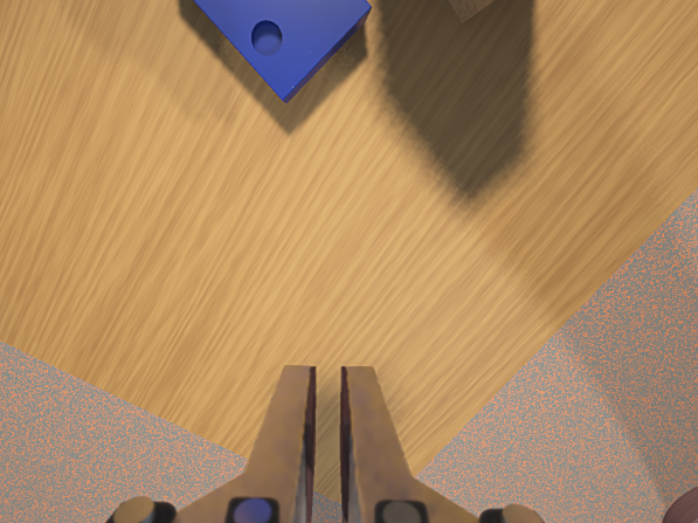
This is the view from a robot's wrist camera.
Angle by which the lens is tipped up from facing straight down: 20 degrees
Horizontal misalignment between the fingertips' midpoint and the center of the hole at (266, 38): 112 millimetres
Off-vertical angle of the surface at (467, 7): 0 degrees
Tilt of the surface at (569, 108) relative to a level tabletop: 0 degrees
